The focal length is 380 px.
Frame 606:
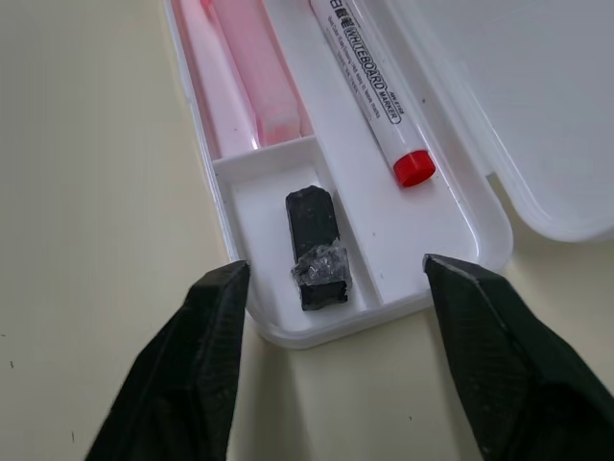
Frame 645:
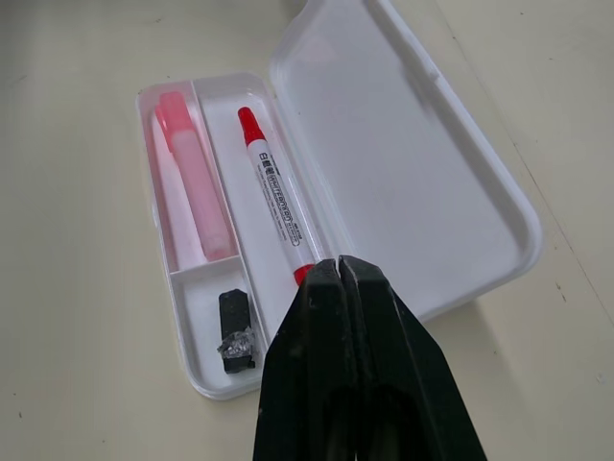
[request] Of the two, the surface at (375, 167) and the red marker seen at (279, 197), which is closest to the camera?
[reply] the surface at (375, 167)
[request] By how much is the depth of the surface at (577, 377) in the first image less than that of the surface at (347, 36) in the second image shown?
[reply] 147 millimetres
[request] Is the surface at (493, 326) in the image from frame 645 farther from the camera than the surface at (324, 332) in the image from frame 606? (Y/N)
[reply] Y
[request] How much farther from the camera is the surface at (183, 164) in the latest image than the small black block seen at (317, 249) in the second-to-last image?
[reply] 114 millimetres
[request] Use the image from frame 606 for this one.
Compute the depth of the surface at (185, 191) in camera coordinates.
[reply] approx. 142 millimetres
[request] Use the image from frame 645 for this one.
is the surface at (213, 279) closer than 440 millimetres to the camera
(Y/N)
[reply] Y
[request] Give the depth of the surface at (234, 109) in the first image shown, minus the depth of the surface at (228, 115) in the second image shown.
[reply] -108 millimetres
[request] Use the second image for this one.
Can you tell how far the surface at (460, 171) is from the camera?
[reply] approx. 160 millimetres
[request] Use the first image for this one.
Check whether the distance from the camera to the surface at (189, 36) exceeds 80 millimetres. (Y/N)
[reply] Y
